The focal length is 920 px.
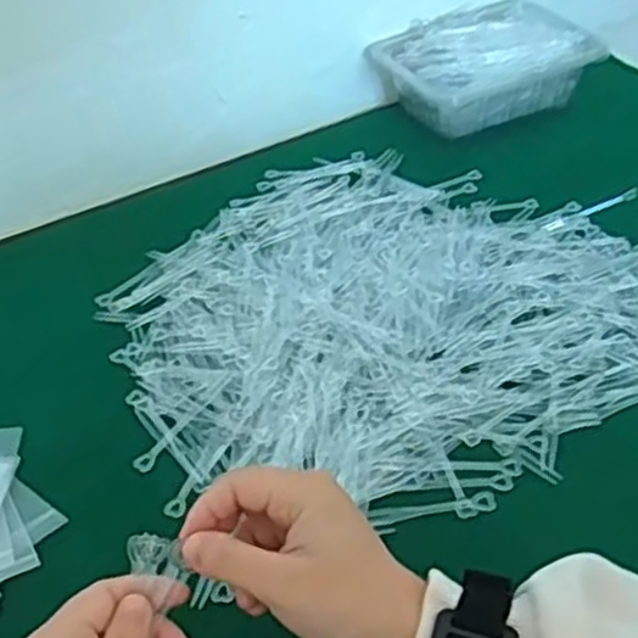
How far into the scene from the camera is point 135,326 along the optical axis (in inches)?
25.56

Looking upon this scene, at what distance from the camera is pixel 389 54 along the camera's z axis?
2.680 feet

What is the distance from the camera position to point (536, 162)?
77.5 cm

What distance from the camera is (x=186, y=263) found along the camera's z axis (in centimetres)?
69.7

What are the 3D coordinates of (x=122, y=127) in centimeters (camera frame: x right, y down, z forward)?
(-16.5, -16.1, 78.4)

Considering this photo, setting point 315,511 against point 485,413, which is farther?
point 485,413

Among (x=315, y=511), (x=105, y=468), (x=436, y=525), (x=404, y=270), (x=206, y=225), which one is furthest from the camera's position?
(x=206, y=225)

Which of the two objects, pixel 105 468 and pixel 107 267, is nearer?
pixel 105 468

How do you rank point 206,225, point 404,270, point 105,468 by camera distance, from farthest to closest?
1. point 206,225
2. point 404,270
3. point 105,468

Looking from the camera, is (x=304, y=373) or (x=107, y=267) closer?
(x=304, y=373)

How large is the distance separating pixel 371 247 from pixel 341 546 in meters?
0.317

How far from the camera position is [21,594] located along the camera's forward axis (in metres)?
0.491

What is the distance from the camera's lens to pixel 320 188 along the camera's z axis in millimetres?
756

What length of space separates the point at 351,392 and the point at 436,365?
0.059 m

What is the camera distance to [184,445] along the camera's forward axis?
56.3 cm

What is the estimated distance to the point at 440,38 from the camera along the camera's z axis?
0.816 metres

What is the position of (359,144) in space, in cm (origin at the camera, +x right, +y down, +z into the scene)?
(3.5, -15.1, 80.5)

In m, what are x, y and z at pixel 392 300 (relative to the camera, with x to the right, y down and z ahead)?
(0.051, -0.013, 0.632)

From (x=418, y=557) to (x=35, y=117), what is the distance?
0.495 metres

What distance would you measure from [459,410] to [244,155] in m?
0.351

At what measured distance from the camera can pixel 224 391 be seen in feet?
1.928

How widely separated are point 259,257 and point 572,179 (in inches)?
10.37

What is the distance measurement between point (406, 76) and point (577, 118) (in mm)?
154
